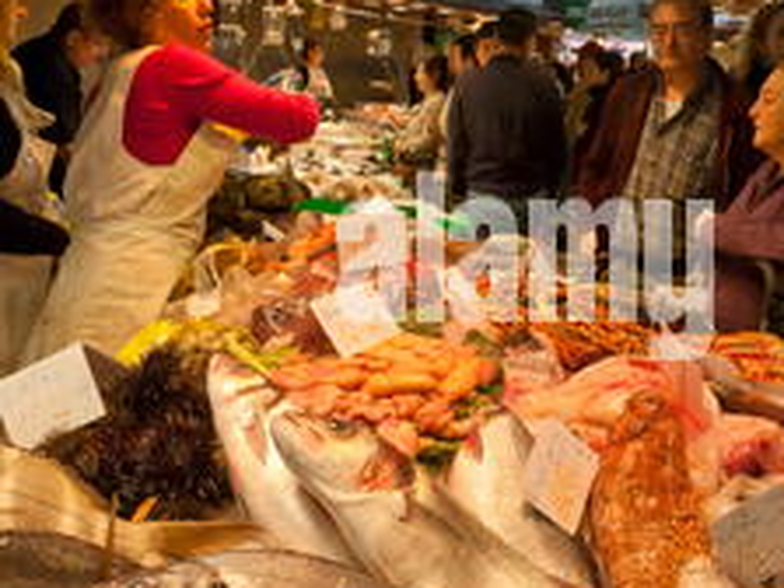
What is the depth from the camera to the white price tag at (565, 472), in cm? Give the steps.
Opposite edges: (547, 420), (572, 537)
Physical span parallel to the image plane ≈ 18.8 cm
Span in pixels = √((572 − 547)² + (537 − 420)²) = 120 px
Focal length ≈ 1090 px
Depth = focal length × physical span ÷ span in pixels = 1090 × 18.8 ÷ 120 = 170.8 cm
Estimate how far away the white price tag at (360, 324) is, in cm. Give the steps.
Opposite edges: (321, 331), (385, 298)
Physical span parallel to the image plane ≈ 15.5 cm
Span in pixels = √((385 − 321)² + (331 − 298)²) = 72 px
Depth = focal length × physical span ÷ span in pixels = 1090 × 15.5 ÷ 72 = 234.7 cm
